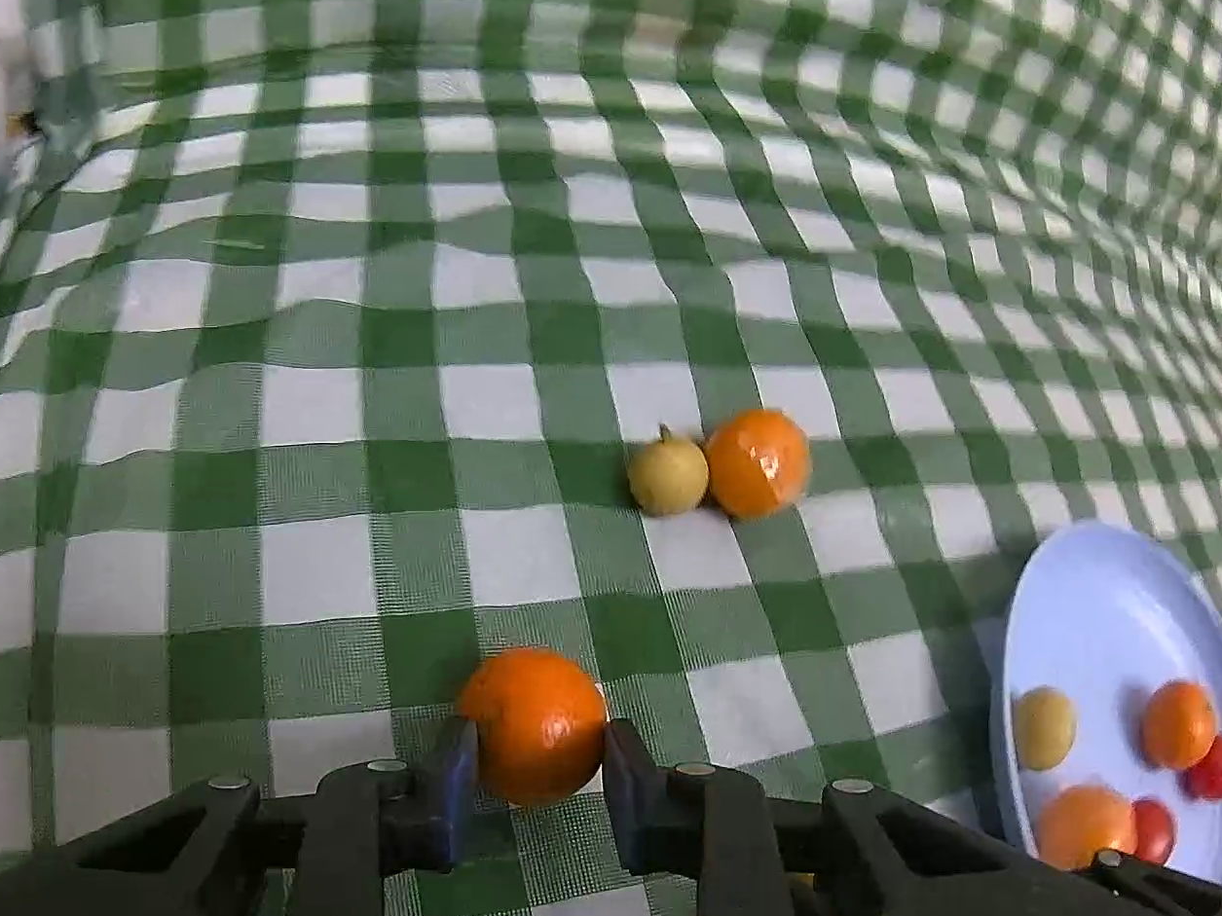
**In the picture, if the orange mandarin at (533, 724) slid a little to the right, would the sideways gap between the orange mandarin at (533, 724) and the wrapped orange at (759, 463) widen?
a. no b. yes**
a. no

**Which wording, farther from or closer to, turns 'the small yellow fruit at (667, 476) is ___ the lens than the orange mandarin at (533, 724)' into a correct statement?
a. closer to b. farther from**
b. farther from

**Which way should I push the orange mandarin at (533, 724) to get it closer to the wrapped orange at (759, 463): right or left, from the camera's view?
a. left b. right**
b. right

**If the orange mandarin at (533, 724) gets picked up only if it is not farther from the camera than the wrapped orange at (759, 463), does the orange mandarin at (533, 724) get picked up?
a. no b. yes**
b. yes

